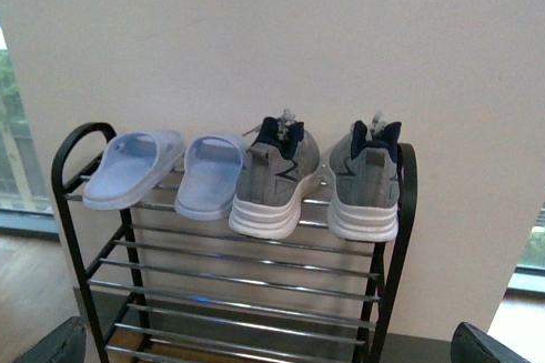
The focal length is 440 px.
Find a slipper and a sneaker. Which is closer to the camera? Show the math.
Slipper: at (138, 159), depth ≈ 62.9 cm
Sneaker: at (279, 173), depth ≈ 54.0 cm
Depths: 54.0 < 62.9
Closer to the camera: sneaker
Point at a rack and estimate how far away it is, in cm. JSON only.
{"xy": [275, 350], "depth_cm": 96.7}
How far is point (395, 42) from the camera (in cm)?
59.5
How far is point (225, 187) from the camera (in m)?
0.59
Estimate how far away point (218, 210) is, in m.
0.58
